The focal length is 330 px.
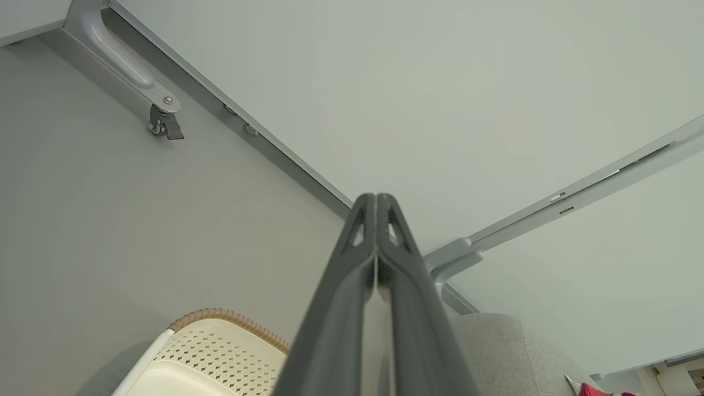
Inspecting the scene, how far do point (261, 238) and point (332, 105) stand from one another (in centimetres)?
31.2

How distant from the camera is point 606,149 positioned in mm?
675

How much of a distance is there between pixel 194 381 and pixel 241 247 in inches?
9.43

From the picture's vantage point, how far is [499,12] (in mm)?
538

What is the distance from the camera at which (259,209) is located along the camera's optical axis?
724 mm

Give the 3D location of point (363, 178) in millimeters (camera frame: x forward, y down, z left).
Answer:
(797, -48, -28)

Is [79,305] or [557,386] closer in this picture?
[79,305]

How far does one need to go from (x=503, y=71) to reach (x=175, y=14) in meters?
0.623

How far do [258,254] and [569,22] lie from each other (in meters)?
0.707

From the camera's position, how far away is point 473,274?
97.6 centimetres

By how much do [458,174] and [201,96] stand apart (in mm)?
619

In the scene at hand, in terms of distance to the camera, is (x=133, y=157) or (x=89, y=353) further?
(x=133, y=157)

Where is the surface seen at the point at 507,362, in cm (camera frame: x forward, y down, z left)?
(55.7, 28.2, -26.6)

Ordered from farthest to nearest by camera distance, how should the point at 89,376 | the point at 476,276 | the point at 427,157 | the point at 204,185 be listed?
the point at 476,276
the point at 427,157
the point at 204,185
the point at 89,376

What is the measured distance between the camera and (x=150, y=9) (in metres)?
0.605

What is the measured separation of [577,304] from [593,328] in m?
0.175

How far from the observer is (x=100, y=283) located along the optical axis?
1.502 feet

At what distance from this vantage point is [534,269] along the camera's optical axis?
932 millimetres

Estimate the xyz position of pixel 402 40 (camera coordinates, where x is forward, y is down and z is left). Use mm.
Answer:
(587, -287, -92)

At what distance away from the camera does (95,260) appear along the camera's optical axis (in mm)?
467

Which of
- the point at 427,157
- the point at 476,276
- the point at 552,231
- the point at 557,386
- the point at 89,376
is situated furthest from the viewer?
the point at 476,276

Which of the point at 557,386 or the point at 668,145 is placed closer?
the point at 557,386

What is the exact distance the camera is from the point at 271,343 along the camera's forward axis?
0.436 metres
